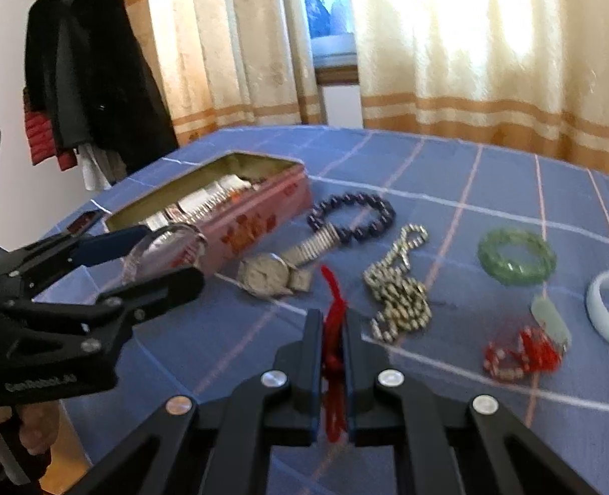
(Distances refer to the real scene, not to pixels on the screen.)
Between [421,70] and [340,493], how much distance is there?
2.569 feet

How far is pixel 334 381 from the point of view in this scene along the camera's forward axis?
0.323 feet

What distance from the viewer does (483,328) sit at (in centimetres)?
16.6

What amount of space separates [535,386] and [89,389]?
0.695 feet

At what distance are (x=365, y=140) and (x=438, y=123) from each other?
36.3 cm

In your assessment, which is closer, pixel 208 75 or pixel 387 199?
pixel 387 199

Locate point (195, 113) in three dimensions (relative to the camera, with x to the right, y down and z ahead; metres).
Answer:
(-0.454, -0.545, 1.122)

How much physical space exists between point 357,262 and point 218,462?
0.675 ft

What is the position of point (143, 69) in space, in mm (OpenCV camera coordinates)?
(-638, -679, 926)

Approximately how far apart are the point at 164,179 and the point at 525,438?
1.872 ft

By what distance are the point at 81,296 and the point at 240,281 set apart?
0.193 metres

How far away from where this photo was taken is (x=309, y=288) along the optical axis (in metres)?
0.224

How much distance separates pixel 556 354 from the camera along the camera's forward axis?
12.5cm

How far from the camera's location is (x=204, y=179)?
0.391m

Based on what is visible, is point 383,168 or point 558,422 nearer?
point 558,422

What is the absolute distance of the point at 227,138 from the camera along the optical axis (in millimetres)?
628

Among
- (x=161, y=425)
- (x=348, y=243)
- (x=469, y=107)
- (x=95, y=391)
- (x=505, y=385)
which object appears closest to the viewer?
(x=161, y=425)

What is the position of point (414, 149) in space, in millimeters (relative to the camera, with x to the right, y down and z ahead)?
(157, -142, 409)

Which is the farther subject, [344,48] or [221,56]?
[221,56]

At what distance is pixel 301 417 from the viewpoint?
6.7 cm

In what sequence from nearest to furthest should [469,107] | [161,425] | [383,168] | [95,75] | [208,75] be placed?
[161,425]
[383,168]
[469,107]
[95,75]
[208,75]

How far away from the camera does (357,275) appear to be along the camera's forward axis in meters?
0.229

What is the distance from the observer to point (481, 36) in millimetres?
497
